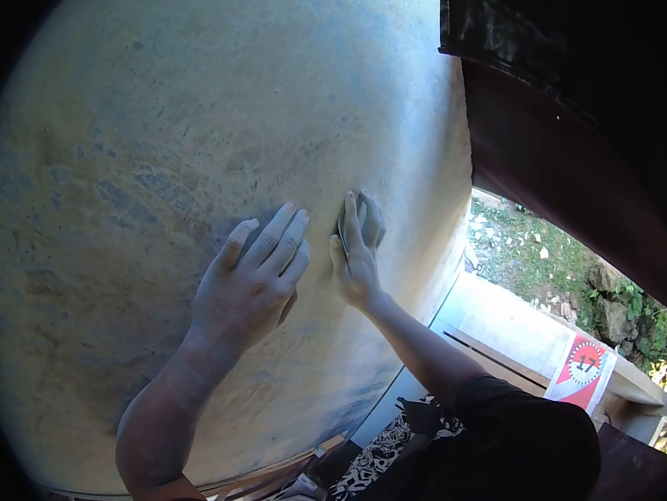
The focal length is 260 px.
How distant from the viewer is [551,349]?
2.996 feet

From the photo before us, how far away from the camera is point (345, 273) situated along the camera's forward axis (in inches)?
14.23

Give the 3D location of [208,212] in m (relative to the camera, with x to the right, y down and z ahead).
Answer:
(-0.113, -0.034, 0.208)

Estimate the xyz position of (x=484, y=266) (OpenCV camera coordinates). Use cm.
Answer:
(127.1, 12.8, 190.1)

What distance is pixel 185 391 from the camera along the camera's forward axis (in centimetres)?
18.7

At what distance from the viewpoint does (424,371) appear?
360mm

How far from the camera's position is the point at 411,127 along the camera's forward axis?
38.4 cm

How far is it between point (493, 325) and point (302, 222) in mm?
1332

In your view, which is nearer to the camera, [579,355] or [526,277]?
[579,355]

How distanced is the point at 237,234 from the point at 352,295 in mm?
206

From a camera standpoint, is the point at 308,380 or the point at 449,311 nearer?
the point at 308,380

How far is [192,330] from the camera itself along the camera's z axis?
0.701ft

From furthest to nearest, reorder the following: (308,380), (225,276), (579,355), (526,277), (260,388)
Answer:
1. (526,277)
2. (579,355)
3. (308,380)
4. (260,388)
5. (225,276)

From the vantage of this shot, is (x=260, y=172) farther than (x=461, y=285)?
No

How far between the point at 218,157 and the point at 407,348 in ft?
1.184

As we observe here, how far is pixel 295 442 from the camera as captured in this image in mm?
624

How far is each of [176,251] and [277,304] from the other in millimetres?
109

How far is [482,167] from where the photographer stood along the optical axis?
26.21 inches

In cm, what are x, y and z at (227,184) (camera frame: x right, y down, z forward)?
(-9.6, -5.9, 21.3)

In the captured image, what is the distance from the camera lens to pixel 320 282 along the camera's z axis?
0.382 metres

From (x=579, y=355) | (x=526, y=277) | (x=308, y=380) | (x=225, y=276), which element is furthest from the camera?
(x=526, y=277)

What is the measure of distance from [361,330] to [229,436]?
39.2 cm

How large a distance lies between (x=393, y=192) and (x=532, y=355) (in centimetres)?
126.0
